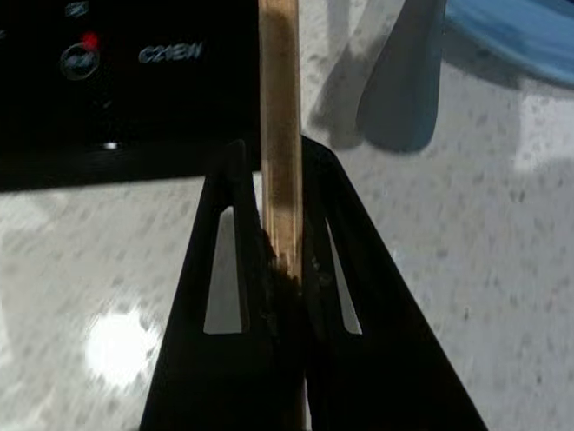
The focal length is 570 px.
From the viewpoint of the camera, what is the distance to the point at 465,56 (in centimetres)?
20.7

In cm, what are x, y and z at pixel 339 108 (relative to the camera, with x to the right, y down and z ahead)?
(1.8, -3.8, 20.4)

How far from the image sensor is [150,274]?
19.6 cm

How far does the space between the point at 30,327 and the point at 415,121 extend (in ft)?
0.506

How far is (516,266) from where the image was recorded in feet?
0.666

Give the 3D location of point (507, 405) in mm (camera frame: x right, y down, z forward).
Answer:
(72, 63, 199)

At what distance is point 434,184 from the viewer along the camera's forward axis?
0.668 ft

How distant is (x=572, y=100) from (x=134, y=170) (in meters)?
0.155

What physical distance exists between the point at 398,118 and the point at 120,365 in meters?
0.130

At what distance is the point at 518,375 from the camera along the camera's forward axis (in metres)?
0.200

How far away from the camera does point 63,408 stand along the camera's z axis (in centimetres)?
19.1

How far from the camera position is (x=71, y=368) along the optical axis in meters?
0.193

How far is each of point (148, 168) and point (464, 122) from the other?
0.367ft

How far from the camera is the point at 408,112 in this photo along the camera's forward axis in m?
0.205

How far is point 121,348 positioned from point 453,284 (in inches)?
4.58

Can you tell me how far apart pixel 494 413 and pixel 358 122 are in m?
0.108

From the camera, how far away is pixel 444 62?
0.678 ft

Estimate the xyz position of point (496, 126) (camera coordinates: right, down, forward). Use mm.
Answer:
(72, -31, 206)
